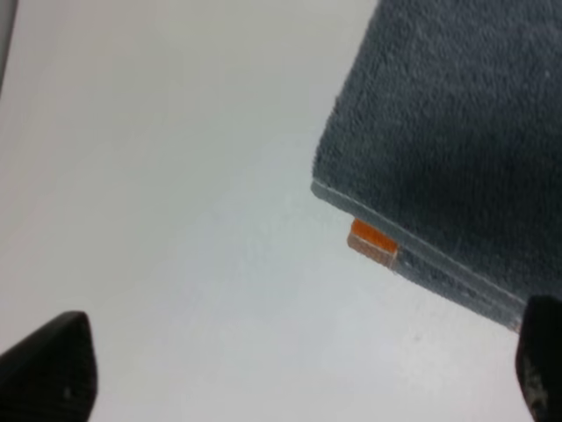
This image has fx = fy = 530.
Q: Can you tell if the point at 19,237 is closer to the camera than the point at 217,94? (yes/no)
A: No.
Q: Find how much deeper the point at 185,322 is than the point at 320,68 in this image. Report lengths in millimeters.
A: 45
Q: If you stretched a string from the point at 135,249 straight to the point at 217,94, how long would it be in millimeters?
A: 85
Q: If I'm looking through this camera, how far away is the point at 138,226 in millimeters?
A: 252
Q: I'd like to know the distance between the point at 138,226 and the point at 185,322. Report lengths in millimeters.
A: 50
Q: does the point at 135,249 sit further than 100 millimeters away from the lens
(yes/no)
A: Yes.
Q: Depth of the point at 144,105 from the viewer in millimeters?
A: 243
